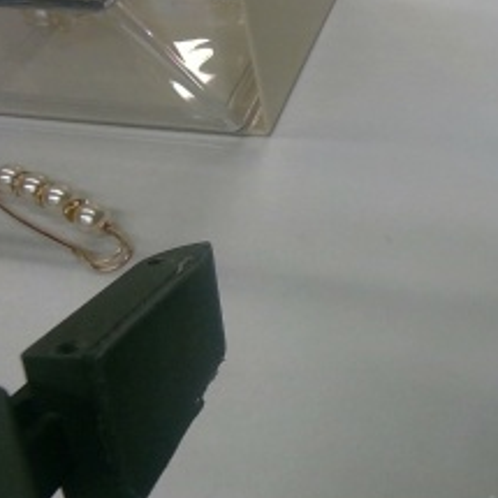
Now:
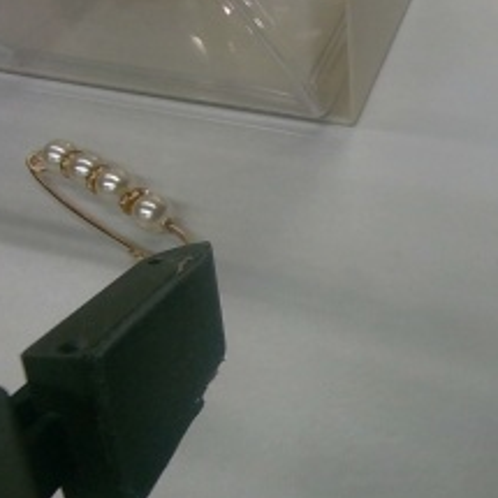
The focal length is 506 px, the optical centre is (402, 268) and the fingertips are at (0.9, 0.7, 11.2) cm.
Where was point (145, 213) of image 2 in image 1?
[85, 219]
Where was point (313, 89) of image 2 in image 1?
[231, 107]
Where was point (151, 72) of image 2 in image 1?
[90, 102]
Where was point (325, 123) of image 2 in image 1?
[243, 136]
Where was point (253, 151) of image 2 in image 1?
[181, 163]
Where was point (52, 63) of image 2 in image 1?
[3, 101]
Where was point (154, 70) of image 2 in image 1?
[92, 100]
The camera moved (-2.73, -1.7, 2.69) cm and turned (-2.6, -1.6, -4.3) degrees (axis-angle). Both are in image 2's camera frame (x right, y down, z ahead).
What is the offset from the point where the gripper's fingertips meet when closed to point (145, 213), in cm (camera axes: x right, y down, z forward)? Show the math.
In image 1: (85, 219)
Lens distortion: small
With the camera's turn undone = (85, 219) rotated by (2.6, 1.6, 4.3) degrees = (108, 174)
Shift in y = 174 - 213 = -39 px
Pixels from centre = 174 - 268 = -94 px
Depth = (focal length * move down - pixels from centre * move ahead) / shift = (506 * (-1.7) - (-94) * 2.69) / (-39) = (-860.2 - (-252.86)) / (-39) = -607.34 / (-39) = 15.6 cm
Right of the camera = (x - centre x) * depth / focal length = (145 - 402) * 15.6 / 506 = -7.9 cm
Down from the camera = (y - centre y) * depth / focal length = (213 - 268) * 15.6 / 506 = -1.7 cm
Offset = (right, down, depth) - fingertips = (-7.9, -1.7, 15.6) - (0.9, 0.7, 11.2) = (-8.8, -2.4, 4.4) cm
Would closing now pinch that exact spot? no
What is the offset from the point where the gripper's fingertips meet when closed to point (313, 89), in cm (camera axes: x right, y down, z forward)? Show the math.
In image 1: (231, 107)
Lens distortion: small
With the camera's turn undone = (231, 107) rotated by (2.6, 1.6, 4.3) degrees = (257, 71)
Shift in x = 257 - 313 = -56 px
Pixels from centre = 257 - 402 = -145 px
Depth = (focal length * move right - pixels from centre * move ahead) / shift = (506 * (-2.73) - (-145) * 2.69) / (-56) = (-1381.38 - (-390.05)) / (-56) = -991.33 / (-56) = 17.7 cm
Right of the camera = (x - centre x) * depth / focal length = (313 - 402) * 17.7 / 506 = -3.1 cm
Down from the camera = (y - centre y) * depth / focal length = (89 - 268) * 17.7 / 506 = -6.3 cm
Offset = (right, down, depth) - fingertips = (-3.1, -6.3, 17.7) - (0.9, 0.7, 11.2) = (-4.0, -7.0, 6.5) cm
Would closing now pinch that exact spot? no
